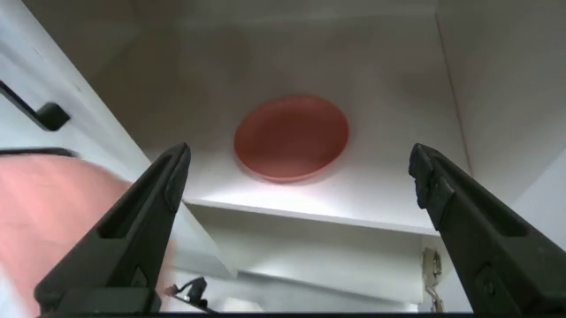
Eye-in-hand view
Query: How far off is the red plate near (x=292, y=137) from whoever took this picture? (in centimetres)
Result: 40.0 centimetres.
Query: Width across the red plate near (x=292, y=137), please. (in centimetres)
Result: 15.0 centimetres.
